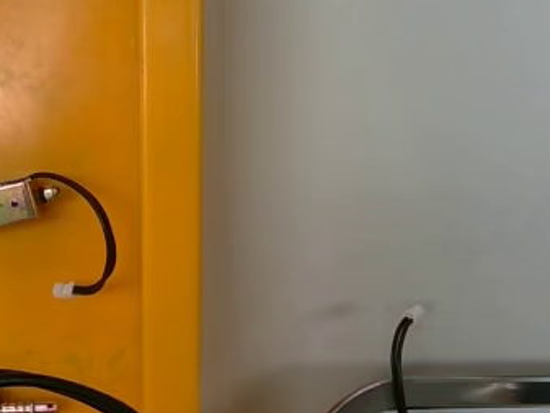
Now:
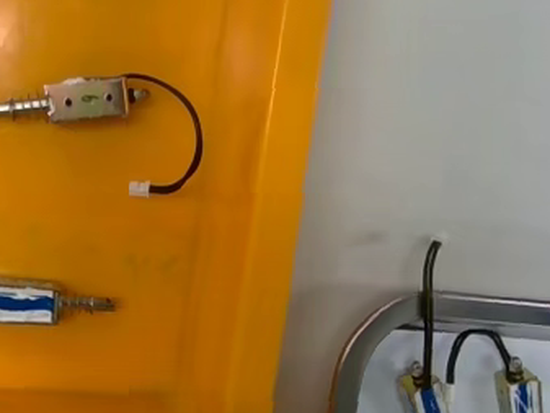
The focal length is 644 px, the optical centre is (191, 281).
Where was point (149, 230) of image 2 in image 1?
[88, 328]
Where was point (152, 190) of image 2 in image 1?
[76, 291]
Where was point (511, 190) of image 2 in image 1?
[509, 240]
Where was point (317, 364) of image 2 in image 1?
out of view
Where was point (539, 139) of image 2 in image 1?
[538, 178]
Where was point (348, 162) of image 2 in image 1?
[303, 231]
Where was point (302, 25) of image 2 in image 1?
[168, 123]
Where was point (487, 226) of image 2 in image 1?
[483, 284]
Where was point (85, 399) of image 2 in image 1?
out of view
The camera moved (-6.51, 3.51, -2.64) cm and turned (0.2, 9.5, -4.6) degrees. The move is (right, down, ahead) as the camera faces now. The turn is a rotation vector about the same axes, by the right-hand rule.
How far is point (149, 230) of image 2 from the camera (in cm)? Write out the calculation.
Same point in image 1: (88, 328)
Lens distortion: small
Without the rotation = (88, 328) rotated by (-0.2, -9.5, 4.6) degrees = (-29, 319)
Parallax in x = -29 − 149 = -178 px
Pixels from centre = -29 − 191 = -220 px
Depth = (focal length × move right − pixels from centre × move ahead) ÷ parallax = (644 × (-6.51) − (-220) × (-2.64)) ÷ (-178) = (-4192.44 − 580.8) ÷ (-178) = -4773.24 ÷ (-178) = 26.8 cm
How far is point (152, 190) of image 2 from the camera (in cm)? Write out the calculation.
Same point in image 1: (76, 291)
Lens distortion: small
Without the rotation = (76, 291) rotated by (-0.2, -9.5, 4.6) degrees = (-39, 280)
Parallax in x = -39 − 152 = -191 px
Pixels from centre = -39 − 191 = -230 px
Depth = (focal length × move right − pixels from centre × move ahead) ÷ parallax = (644 × (-6.51) − (-230) × (-2.64)) ÷ (-191) = (-4192.44 − 607.2) ÷ (-191) = -4799.64 ÷ (-191) = 25.1 cm
